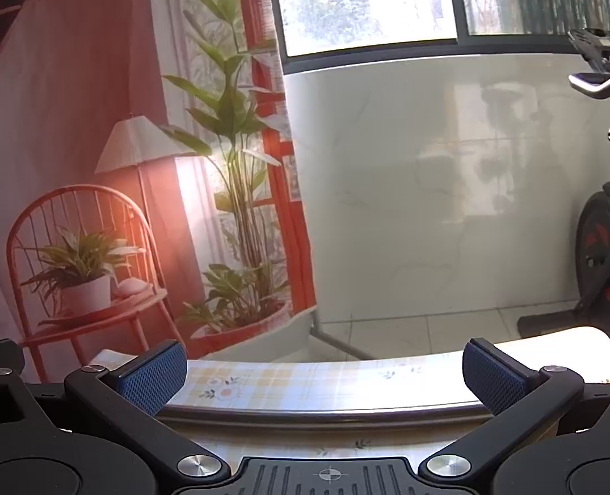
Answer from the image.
depth order the surface at [420, 453] vs the surface at [579, 398] - farther = The surface at [420, 453].
real distance the surface at [377, 358] to the surface at [420, 453] = 1045 mm.
estimated depth of the surface at [34, 104] = 847 mm.
depth to the surface at [451, 323] = 1572 mm.
camera-nearest of the surface at [125, 292] and the surface at [312, 354] = The surface at [125, 292].
